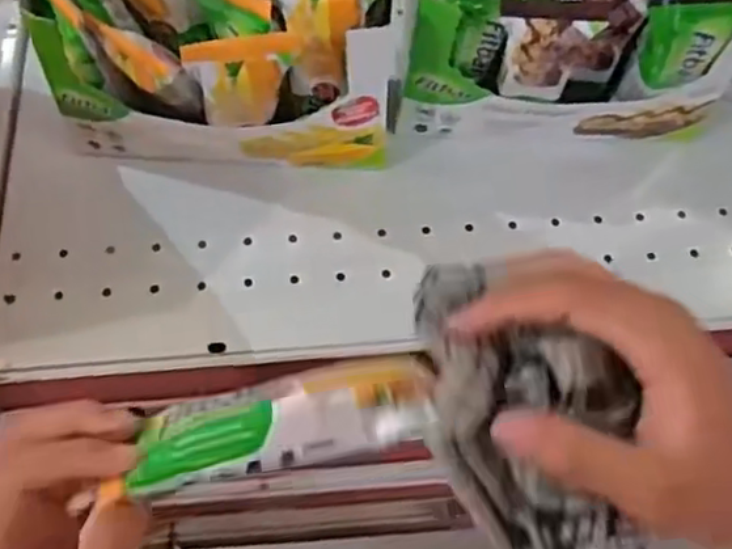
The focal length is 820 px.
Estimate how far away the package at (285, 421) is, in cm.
31.9
